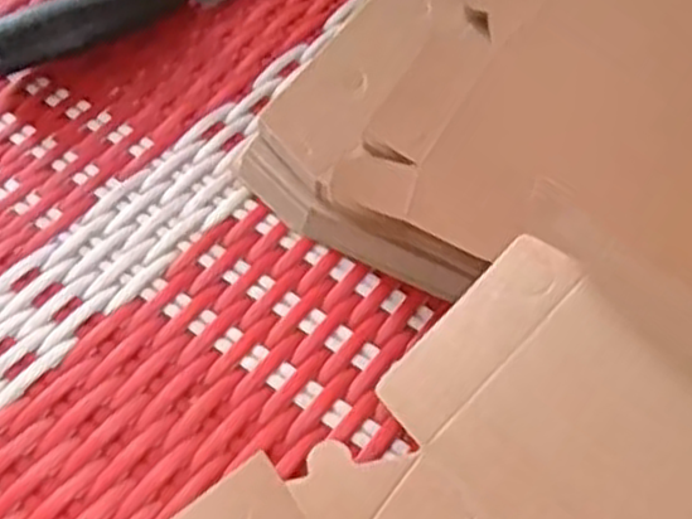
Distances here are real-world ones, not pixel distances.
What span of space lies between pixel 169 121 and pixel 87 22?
6.8 centimetres

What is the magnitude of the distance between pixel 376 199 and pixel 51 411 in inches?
5.88

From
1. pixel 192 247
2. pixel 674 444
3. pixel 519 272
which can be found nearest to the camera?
pixel 674 444

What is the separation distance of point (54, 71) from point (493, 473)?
0.910ft

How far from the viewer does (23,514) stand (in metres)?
0.313

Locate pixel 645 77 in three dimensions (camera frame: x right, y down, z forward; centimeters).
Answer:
(14.0, -8.5, 44.0)

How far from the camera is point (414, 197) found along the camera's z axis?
14.91 inches

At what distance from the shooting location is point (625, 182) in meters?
0.401

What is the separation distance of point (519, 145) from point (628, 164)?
0.156 ft

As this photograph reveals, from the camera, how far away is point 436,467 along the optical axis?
0.327 meters

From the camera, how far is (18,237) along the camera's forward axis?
38.7 centimetres

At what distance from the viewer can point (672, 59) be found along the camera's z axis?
44.6cm

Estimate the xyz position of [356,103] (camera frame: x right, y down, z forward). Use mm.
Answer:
(4, -70, 418)

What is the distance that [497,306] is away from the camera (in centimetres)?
34.6

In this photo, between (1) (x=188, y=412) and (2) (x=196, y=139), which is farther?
(2) (x=196, y=139)

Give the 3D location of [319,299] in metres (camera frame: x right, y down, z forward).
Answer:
(-0.011, 0.016, 0.382)

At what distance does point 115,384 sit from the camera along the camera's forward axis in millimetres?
349

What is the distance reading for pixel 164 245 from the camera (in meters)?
0.391

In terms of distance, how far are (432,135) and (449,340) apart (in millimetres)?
100

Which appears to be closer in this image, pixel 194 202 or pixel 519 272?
pixel 519 272

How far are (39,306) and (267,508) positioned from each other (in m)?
0.123

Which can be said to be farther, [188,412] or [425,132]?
[425,132]

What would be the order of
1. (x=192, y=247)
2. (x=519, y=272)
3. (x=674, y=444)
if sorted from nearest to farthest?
(x=674, y=444) → (x=519, y=272) → (x=192, y=247)
